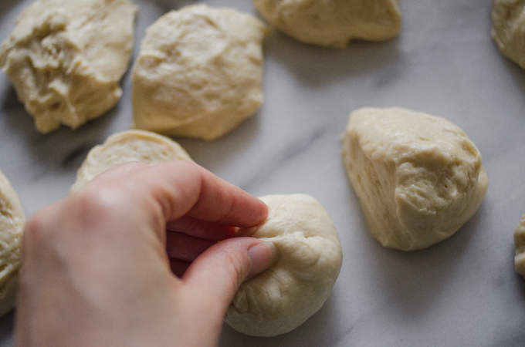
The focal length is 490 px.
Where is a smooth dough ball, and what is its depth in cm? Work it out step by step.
Location: (411, 176)
Edge pixels: (353, 112), (459, 227)
Size in the image = sqrt((459 - 353)^2 + (227 - 112)^2) = 156 px
Real size ≈ 6.0 cm
Distance = focal length * real size / size in the image = 490 * 6.0 / 156 = 18.8 cm
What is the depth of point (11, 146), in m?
0.24
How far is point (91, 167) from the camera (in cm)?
21.8
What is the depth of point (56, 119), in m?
0.24
